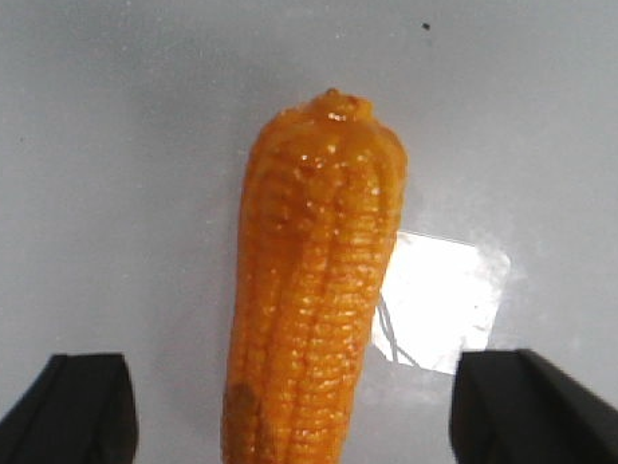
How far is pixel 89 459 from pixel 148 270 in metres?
0.132

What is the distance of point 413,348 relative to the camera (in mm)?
219

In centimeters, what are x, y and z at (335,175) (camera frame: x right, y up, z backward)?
(0.7, 1.4, -16.2)

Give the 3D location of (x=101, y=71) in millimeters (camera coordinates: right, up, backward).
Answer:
(-64, 49, -200)

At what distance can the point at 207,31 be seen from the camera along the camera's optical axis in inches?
7.68

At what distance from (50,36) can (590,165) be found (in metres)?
0.166

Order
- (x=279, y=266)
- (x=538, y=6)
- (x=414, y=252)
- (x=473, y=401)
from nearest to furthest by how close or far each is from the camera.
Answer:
1. (x=473, y=401)
2. (x=279, y=266)
3. (x=538, y=6)
4. (x=414, y=252)

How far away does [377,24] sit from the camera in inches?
7.57

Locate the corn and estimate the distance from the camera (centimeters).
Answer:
(314, 309), 17.1 centimeters

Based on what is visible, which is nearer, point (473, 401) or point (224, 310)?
point (473, 401)

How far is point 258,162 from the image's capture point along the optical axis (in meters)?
0.170

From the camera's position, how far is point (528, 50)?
0.193 meters

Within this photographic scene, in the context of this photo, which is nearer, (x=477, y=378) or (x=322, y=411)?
(x=477, y=378)

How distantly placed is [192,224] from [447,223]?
8.1 centimetres

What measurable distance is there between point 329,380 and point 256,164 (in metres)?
0.061

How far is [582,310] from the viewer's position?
213mm

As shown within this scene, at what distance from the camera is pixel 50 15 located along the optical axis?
19.6cm

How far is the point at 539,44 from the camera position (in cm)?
19.2
